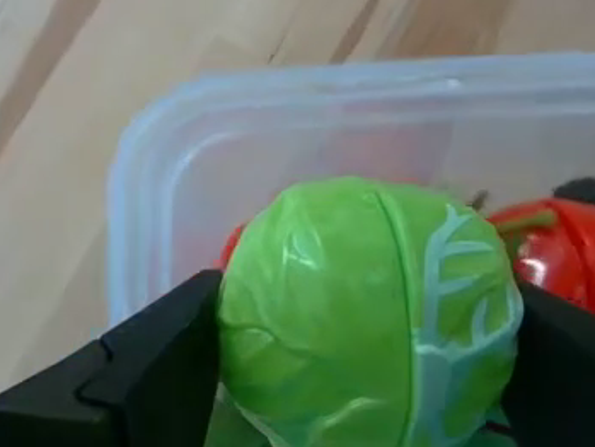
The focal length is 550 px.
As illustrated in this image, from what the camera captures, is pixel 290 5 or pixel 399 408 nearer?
pixel 399 408

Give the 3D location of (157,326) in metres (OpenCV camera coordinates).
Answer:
(-0.020, 0.014, 0.079)

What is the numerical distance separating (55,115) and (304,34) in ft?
0.302

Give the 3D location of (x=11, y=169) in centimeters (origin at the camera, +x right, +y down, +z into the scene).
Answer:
(-9.8, -1.8, 19.0)

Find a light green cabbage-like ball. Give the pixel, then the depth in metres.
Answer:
(370,325), 0.084 metres

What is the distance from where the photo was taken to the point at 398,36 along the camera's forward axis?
0.196 metres

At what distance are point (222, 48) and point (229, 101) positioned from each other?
2.0 cm

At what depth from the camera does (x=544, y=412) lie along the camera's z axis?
0.082m

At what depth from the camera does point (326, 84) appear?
0.634 ft

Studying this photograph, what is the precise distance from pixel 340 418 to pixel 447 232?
0.033 meters

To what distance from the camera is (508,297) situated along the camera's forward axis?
89 millimetres

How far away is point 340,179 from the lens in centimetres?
10.0

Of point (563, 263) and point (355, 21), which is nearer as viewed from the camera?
point (563, 263)

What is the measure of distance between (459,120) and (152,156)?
0.107 meters

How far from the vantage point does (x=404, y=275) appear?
84mm

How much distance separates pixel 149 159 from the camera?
0.190 metres

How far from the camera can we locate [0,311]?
0.183m

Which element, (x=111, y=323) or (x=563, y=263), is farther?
(x=111, y=323)
